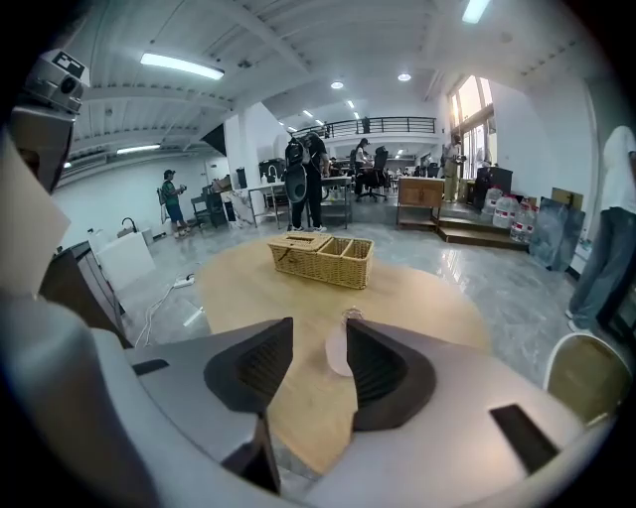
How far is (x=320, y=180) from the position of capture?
6.555 feet

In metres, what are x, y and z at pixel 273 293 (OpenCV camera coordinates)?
(-0.132, 0.127, 0.415)

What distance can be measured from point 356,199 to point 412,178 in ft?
4.666

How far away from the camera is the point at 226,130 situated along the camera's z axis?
2.953m

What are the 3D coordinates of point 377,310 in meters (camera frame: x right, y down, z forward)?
(0.136, 0.143, 0.328)

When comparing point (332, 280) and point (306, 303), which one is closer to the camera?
point (306, 303)

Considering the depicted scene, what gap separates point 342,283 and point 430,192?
2.179 metres

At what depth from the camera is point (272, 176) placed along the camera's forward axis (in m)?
2.684

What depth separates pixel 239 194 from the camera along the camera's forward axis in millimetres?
2939

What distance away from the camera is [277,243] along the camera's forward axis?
0.468 m

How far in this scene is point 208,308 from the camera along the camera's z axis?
1.186ft

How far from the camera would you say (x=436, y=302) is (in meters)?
0.315

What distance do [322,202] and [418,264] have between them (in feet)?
6.094

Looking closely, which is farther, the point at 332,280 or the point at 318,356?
the point at 332,280

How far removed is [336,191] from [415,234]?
4.887 feet

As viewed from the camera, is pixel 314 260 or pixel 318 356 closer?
pixel 318 356

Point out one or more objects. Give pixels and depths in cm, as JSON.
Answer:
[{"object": "container", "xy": [340, 348], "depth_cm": 23.6}]

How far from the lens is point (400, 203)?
197.1 cm
